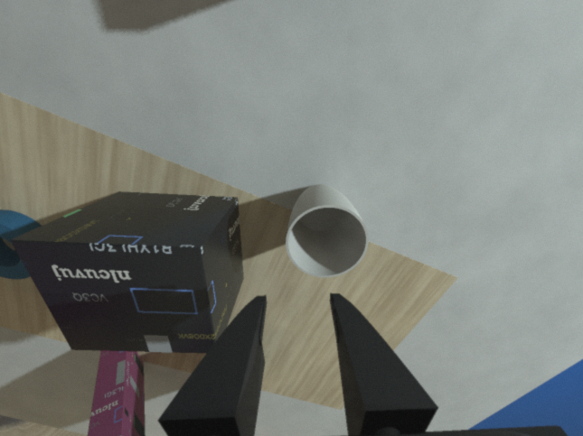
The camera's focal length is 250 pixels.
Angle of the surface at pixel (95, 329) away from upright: 90 degrees
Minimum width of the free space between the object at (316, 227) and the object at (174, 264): 44 millimetres
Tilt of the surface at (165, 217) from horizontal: 90 degrees
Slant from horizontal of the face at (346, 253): 88 degrees
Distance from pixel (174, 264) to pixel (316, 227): 115 millimetres
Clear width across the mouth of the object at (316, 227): 48 millimetres
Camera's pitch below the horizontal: 67 degrees
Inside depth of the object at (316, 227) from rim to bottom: 59 millimetres
